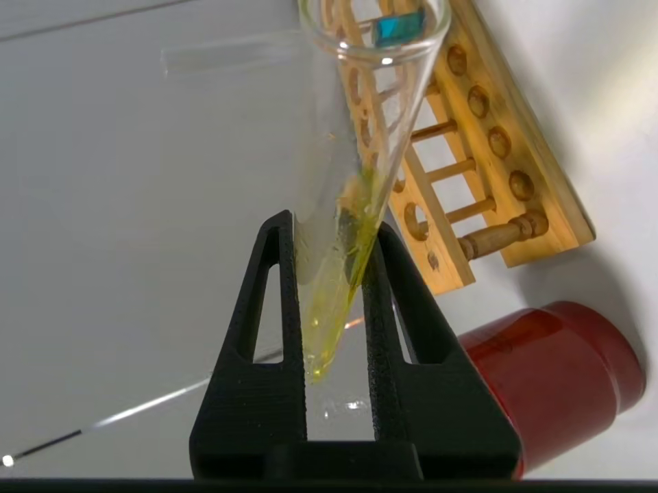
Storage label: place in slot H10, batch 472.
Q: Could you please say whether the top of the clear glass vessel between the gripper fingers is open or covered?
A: It is open.
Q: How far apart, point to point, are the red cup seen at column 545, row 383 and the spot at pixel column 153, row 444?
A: Somewhere around 32.6 centimetres.
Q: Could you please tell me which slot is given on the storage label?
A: Slot H10
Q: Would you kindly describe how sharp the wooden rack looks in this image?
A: The wooden rack looks a little soft, but its holes and pegs can still be made out clearly.
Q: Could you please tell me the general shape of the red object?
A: It is roughly cylindrical with rounded edges.
